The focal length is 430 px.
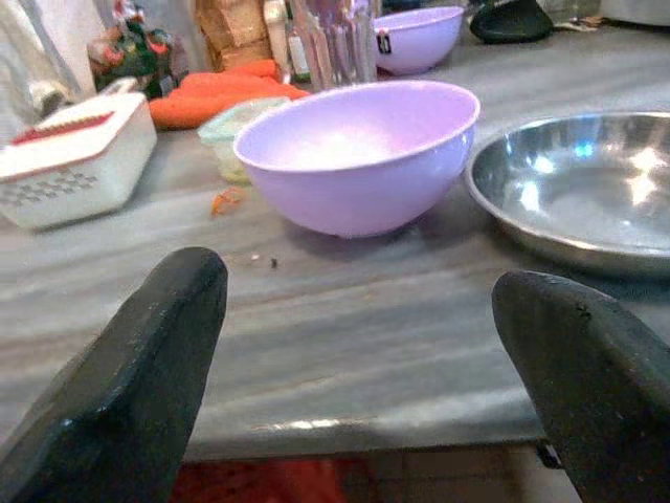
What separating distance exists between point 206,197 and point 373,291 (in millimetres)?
187

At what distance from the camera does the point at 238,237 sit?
0.28 meters

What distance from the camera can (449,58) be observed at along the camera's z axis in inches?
22.42

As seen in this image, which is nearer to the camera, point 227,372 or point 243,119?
point 227,372

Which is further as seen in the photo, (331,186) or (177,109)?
(177,109)

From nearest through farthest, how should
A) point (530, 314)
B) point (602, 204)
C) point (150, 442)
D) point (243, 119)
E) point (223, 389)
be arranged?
point (150, 442) < point (530, 314) < point (223, 389) < point (602, 204) < point (243, 119)

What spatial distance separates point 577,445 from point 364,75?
38.4cm

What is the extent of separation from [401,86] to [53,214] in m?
0.28

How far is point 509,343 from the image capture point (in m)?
0.10

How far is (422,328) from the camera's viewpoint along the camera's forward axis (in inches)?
7.23

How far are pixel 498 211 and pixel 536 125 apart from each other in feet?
0.30

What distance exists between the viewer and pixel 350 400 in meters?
0.16

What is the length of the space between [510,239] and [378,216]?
0.236 ft

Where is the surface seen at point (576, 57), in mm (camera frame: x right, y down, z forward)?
(265, -216, 472)

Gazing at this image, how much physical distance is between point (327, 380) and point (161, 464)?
10.8 centimetres

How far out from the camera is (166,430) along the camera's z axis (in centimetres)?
6.8

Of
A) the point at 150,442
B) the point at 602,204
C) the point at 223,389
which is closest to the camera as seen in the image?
the point at 150,442

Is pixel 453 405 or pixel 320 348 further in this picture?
pixel 320 348

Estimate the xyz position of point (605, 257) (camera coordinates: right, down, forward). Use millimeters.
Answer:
(104, 3, 164)

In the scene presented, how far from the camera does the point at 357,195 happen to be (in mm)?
191

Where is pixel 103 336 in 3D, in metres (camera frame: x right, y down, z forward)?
(-0.036, 0.013, 0.064)

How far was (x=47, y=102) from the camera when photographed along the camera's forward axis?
734mm

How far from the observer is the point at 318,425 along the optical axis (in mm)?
156
